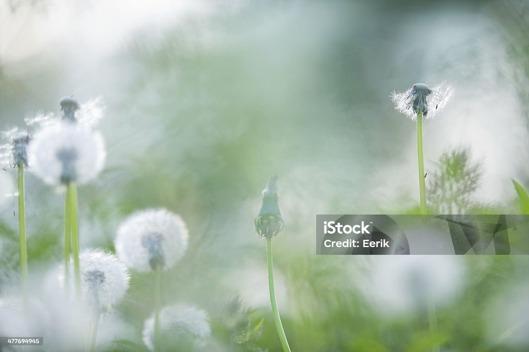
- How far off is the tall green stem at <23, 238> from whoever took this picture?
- The tall green stem at <23, 238> sits about 401 mm away.
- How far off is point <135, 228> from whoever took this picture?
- Point <135, 228> sits about 386 mm away.
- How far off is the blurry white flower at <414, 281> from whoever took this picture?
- The blurry white flower at <414, 281> sits about 381 mm away.
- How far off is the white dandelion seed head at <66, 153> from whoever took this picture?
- The white dandelion seed head at <66, 153> sits about 378 mm away.
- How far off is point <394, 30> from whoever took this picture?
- Point <394, 30> sits about 396 mm away.
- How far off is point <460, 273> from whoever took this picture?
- Point <460, 273> sits about 378 mm away.
